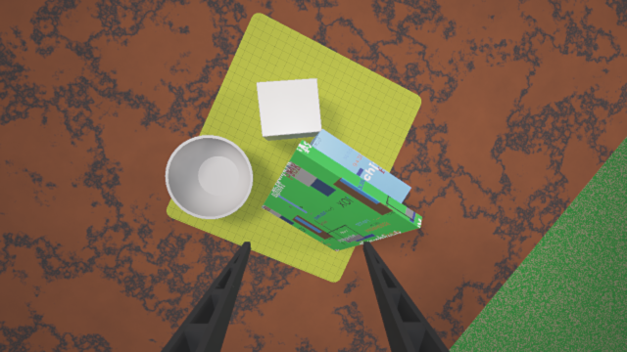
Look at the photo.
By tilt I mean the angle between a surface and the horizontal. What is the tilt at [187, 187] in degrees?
Roughly 52°
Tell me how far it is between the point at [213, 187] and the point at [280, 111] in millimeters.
Roughly 138 millimeters
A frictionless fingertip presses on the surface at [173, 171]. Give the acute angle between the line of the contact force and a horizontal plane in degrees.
Roughly 18°
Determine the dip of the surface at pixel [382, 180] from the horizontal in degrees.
Roughly 0°
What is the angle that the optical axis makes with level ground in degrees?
Roughly 84°
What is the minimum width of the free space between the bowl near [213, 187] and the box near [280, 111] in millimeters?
Roughly 30 millimeters
